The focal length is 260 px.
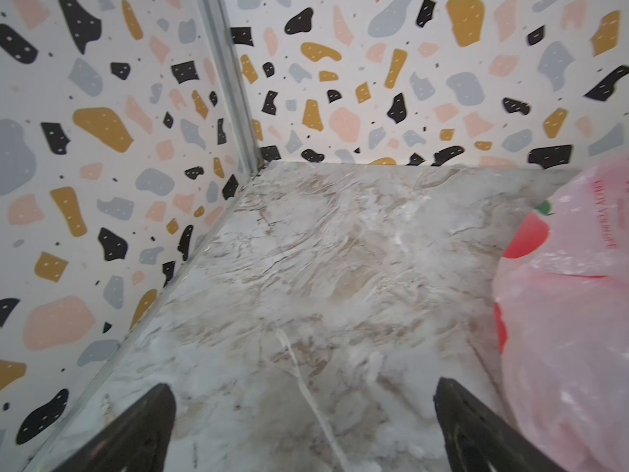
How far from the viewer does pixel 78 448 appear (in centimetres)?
21.0

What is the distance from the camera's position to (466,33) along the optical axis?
1.237 ft

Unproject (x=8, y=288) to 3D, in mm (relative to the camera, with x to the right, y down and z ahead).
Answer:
(-278, 44, 230)

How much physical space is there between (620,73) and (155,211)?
0.646 m

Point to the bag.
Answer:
(594, 327)

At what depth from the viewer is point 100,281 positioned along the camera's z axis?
30.4 cm

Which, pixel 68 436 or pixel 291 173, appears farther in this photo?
pixel 291 173

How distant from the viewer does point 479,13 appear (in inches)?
14.28

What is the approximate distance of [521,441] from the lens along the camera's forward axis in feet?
0.212

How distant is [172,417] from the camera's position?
91 mm

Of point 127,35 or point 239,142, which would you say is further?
point 239,142

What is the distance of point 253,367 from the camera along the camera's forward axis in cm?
24.2

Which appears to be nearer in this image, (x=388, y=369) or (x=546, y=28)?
(x=388, y=369)

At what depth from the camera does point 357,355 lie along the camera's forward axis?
0.784ft

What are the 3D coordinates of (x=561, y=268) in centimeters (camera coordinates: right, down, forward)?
(18.8, 2.3, 20.6)

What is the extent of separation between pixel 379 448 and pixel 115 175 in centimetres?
38.1

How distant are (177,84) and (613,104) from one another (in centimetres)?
61.6

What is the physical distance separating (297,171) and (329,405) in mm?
380
